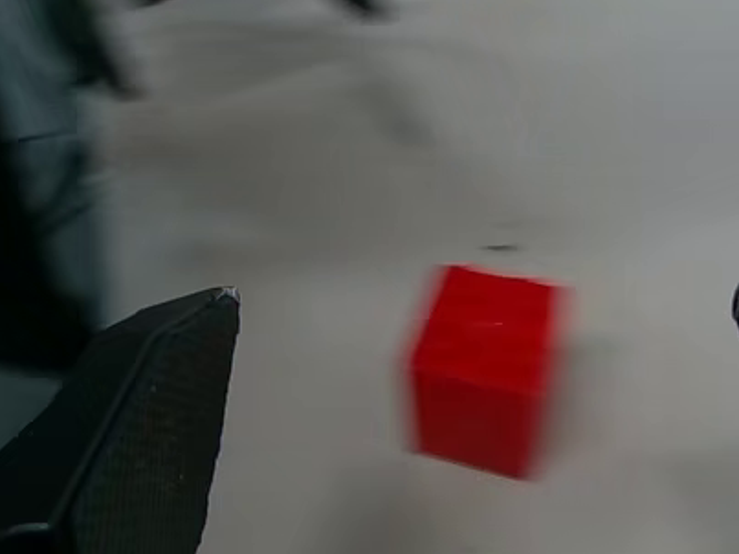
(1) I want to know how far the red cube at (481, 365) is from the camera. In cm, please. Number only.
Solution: 14.7
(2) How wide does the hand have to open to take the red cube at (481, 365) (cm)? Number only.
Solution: 2.9
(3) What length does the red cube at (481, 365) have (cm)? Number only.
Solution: 4.2
